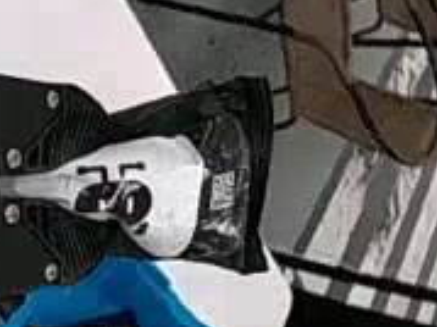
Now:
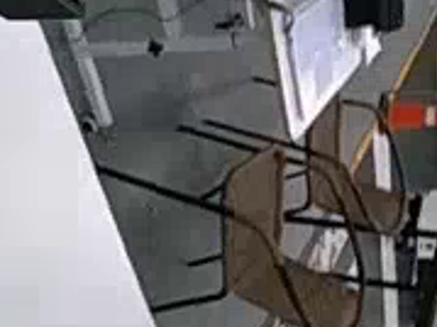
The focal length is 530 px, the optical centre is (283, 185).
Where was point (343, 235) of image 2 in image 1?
[422, 60]
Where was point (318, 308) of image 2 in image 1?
[394, 128]
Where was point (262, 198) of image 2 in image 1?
[325, 13]
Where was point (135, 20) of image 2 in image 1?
out of view
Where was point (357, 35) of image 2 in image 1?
out of view
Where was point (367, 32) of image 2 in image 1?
out of view
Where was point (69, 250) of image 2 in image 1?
[84, 46]
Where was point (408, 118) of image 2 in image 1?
out of view
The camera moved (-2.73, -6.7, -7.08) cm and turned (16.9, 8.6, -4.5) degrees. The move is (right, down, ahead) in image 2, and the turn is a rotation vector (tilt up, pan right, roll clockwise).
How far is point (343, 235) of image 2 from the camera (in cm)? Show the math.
Match in image 1: (422, 60)
Lens distortion: small
Without the rotation = (422, 60) rotated by (-16.9, -8.6, 4.5) degrees = (340, 228)
Disparity in y = 228 - 235 = -7 px, too small to triangulate
Estimated depth ≈ 414.5 cm
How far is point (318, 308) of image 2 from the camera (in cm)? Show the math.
Match in image 1: (394, 128)
Lens distortion: small
Without the rotation = (394, 128) rotated by (-16.9, -8.6, 4.5) degrees = (311, 291)
Disparity in y = 291 - 308 = -17 px
Pixels from centre = 291 - 185 = 106 px
Depth = (focal length × move down - pixels from centre × move ahead) / disparity = (530 × (-6.7) - 106 × (-7.08)) / (-17) = (-3551 - (-750.48)) / (-17) = -2800.52 / (-17) = 164.7 cm
